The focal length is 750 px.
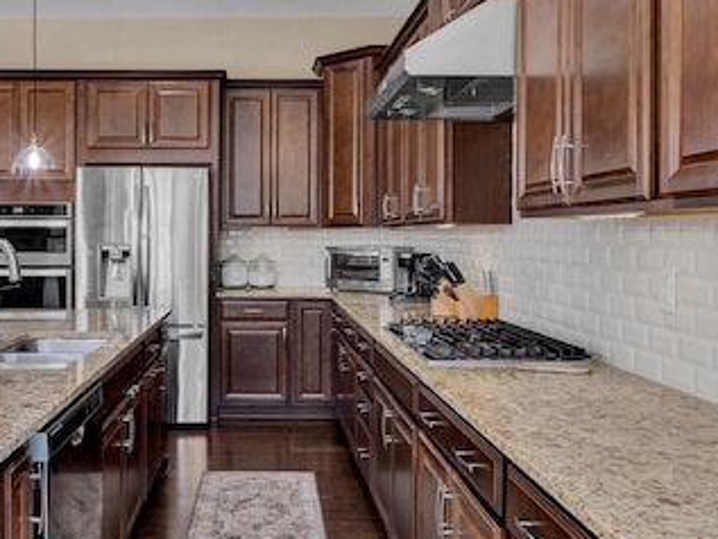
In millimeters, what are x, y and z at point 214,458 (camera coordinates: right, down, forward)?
(-870, 1107, 4473)

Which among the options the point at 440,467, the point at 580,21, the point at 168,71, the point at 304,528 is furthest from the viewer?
the point at 168,71

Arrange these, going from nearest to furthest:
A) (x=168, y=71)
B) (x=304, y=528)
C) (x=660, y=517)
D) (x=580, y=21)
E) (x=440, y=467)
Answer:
1. (x=660, y=517)
2. (x=580, y=21)
3. (x=440, y=467)
4. (x=304, y=528)
5. (x=168, y=71)

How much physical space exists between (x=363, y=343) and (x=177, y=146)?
230 cm

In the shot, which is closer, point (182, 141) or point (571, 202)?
point (571, 202)

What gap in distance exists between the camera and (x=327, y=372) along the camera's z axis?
5.41 meters

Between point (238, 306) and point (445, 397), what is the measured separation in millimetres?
3417

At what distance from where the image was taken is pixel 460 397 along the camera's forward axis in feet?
6.65

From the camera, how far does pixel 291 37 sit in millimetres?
5792

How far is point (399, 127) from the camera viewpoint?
4594mm

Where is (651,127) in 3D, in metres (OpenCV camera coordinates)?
(0.56, -0.28, 1.54)

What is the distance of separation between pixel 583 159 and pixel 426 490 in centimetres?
117

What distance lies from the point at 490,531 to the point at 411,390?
909 mm

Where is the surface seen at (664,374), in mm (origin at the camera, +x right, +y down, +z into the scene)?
(811, 275, 2191)

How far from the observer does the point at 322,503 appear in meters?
3.80

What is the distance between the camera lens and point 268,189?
554cm

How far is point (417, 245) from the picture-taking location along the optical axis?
5167 mm

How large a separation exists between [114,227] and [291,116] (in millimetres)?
1529

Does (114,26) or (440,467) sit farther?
(114,26)

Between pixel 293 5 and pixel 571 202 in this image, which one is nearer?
pixel 571 202

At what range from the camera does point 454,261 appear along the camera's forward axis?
4466 millimetres

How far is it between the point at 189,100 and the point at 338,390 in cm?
227

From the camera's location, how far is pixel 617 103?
1.67m
